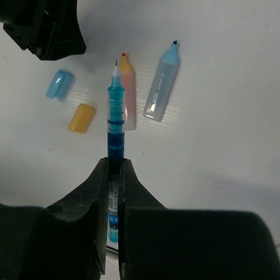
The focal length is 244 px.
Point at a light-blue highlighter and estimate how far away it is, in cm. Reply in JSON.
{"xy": [162, 89], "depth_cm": 30.5}
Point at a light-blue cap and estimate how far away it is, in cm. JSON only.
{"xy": [59, 84], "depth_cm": 34.9}
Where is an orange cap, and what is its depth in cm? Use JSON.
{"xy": [80, 118], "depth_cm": 33.6}
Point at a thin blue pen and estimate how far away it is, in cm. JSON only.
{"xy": [116, 120], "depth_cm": 12.8}
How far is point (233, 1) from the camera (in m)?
0.289
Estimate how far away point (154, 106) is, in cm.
31.0
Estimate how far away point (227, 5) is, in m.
0.291
